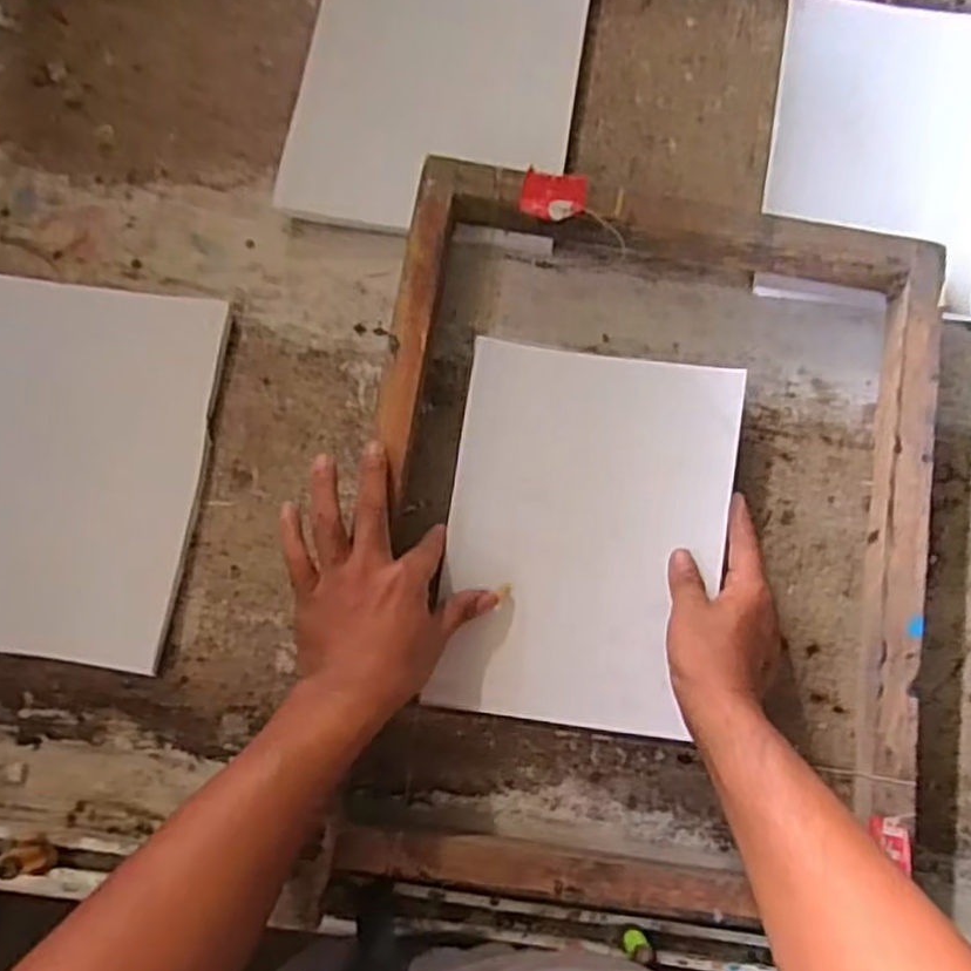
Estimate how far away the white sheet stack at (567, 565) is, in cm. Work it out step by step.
Opposite edges: (610, 356), (559, 727)
True span ≈ 27.1 cm
Apparent span = √((610 - 559)² + (727 - 356)²) = 374 px
Focal length ≈ 850 px
Distance from the camera = focal length · true span / apparent span = 850 · 27.1 / 374 = 61.6 cm
